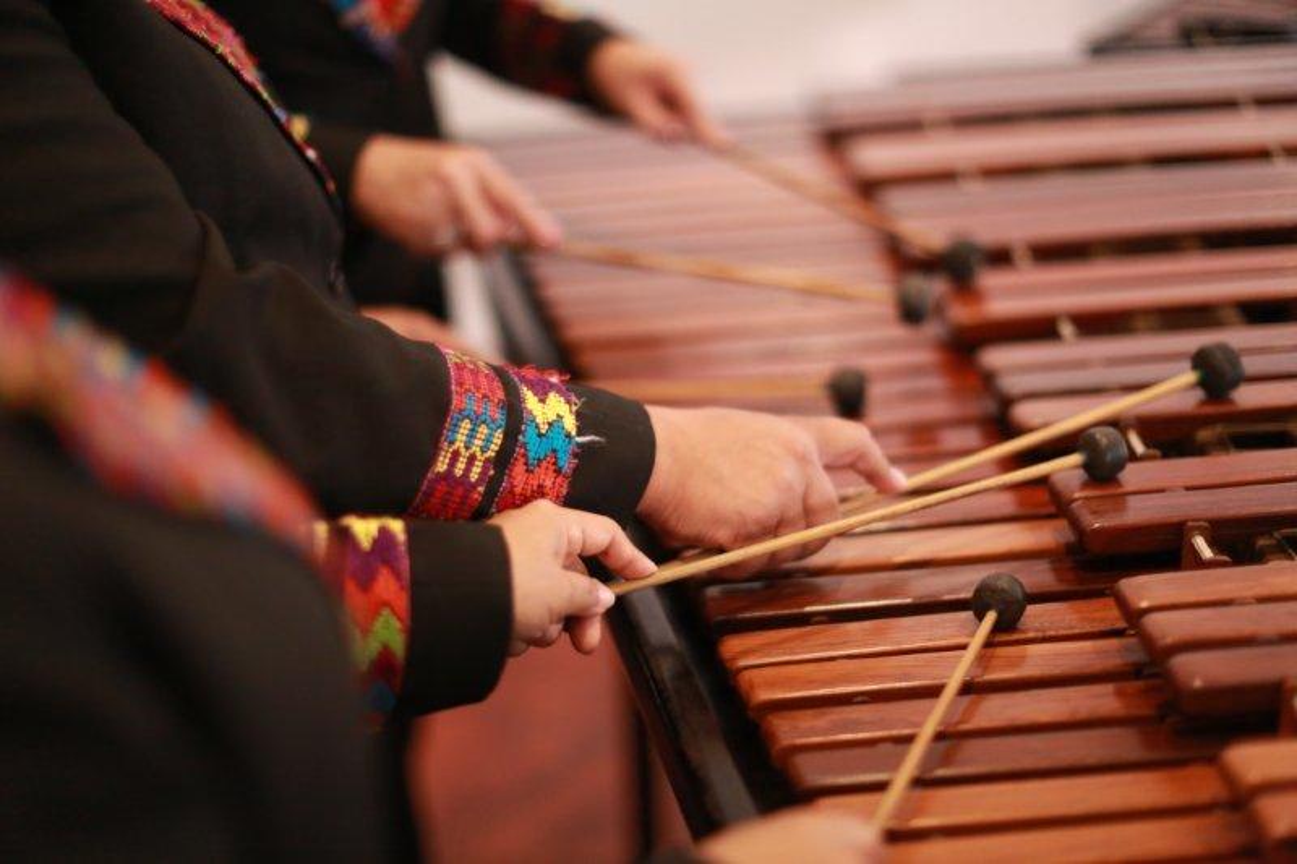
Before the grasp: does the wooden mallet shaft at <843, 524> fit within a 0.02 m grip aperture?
yes

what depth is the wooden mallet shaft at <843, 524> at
1.37 m

